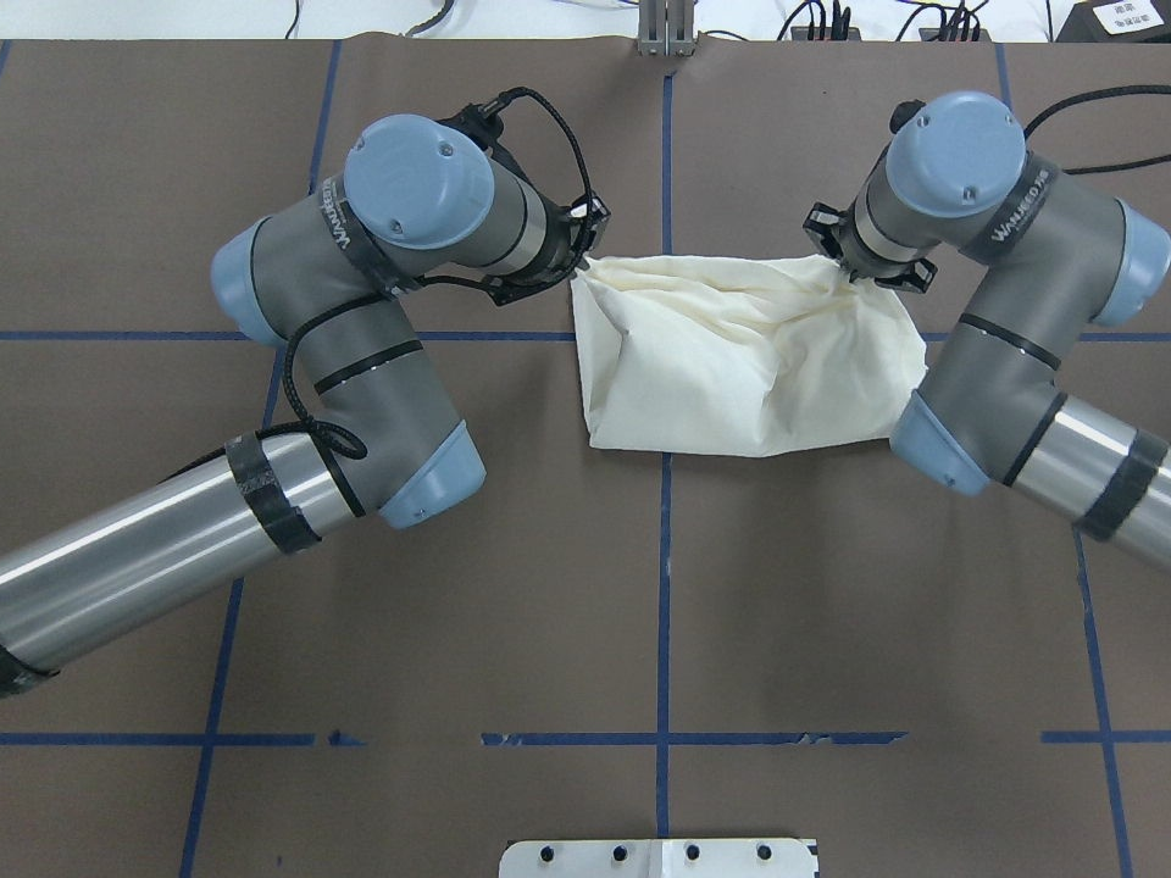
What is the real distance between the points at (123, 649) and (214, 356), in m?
0.299
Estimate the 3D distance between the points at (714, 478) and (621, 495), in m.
0.093
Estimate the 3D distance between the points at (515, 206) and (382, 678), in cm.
45.2
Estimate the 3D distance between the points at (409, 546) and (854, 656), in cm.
43.3
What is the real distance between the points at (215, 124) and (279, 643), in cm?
61.1
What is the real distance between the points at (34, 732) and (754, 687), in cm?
63.9
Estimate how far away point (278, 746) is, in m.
0.755
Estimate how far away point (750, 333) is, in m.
0.856
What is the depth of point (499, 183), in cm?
53.7
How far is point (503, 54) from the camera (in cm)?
102.9
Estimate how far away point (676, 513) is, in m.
0.830
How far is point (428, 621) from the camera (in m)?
0.793
